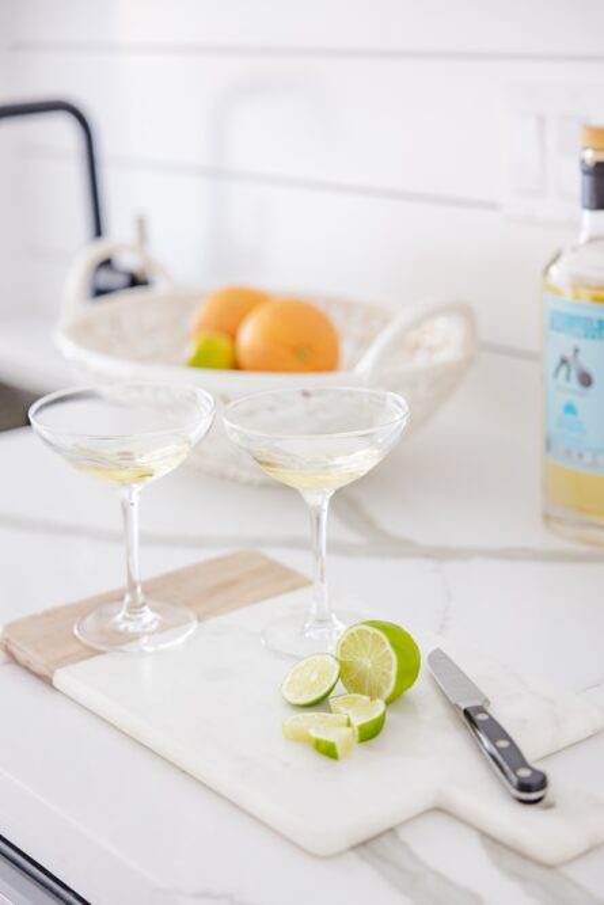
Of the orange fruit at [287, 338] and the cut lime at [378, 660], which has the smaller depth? The cut lime.
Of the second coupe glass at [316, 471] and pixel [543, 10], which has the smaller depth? The second coupe glass at [316, 471].
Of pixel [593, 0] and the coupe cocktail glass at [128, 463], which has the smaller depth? The coupe cocktail glass at [128, 463].
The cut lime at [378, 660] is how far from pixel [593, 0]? Roughly 0.61m.
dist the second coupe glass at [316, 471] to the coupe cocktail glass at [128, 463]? Roughly 0.11m.
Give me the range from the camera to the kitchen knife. Roughly 1.13m.
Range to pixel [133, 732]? Roughly 1.17m.
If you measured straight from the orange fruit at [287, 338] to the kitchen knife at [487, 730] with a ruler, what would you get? Roughly 0.48m.
